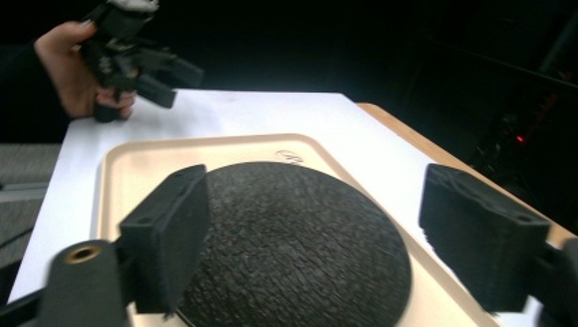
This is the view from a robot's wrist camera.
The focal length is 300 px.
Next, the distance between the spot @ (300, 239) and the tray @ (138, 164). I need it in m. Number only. 0.205
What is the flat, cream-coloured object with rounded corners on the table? It looks like a tray or board.
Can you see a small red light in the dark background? Yes, there is a small red light in the background on the right.
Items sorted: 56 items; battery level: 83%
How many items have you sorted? 56 items
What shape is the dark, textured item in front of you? It is round.
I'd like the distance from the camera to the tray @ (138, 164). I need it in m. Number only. 0.333
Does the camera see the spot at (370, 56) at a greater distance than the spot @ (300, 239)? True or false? true
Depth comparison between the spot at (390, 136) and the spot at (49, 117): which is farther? spot at (390, 136)
